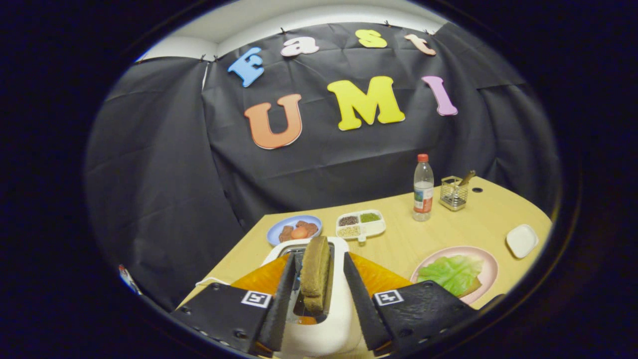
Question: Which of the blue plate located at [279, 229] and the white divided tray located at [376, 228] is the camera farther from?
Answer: the blue plate

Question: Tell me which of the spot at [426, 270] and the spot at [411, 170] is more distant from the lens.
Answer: the spot at [411, 170]

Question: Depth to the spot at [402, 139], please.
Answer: ~73.2 cm

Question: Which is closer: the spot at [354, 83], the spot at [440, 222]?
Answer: the spot at [440, 222]

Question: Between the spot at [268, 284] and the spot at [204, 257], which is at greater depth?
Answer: the spot at [204, 257]

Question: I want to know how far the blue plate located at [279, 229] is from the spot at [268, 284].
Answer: ~52.9 cm

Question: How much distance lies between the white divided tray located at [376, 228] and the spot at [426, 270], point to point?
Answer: ~25.3 cm

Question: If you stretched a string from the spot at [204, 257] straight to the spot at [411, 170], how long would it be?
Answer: ~121.0 cm

